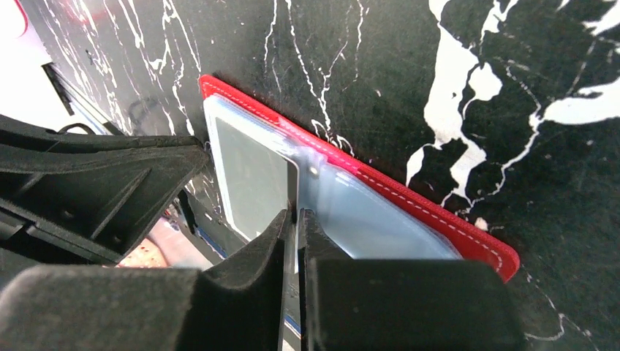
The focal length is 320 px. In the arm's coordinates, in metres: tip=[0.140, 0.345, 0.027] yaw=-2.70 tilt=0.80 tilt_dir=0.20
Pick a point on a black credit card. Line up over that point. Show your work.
Black credit card: pixel (256, 176)
Where the gripper would land: (296, 214)
Error right in the picture ≈ -0.027 m
Error up in the picture ≈ 0.008 m
Picture right, in the arm's axes = (cos(yaw), sin(yaw)) = (cos(-2.70), sin(-2.70)) = (-0.904, -0.427)
Picture up, in the arm's axes = (-sin(yaw), cos(yaw)) = (0.427, -0.904)
Move = error right * picture right + error up * picture up = -0.027 * (-0.904, -0.427) + 0.008 * (0.427, -0.904) = (0.028, 0.004) m
New position = tip + move = (0.140, 0.345) + (0.028, 0.004) = (0.168, 0.349) m
Distance to move = sqrt(0.028^2 + 0.004^2) = 0.028 m
Lined up already (within 0.02 m)? 0.028 >= 0.02, so no
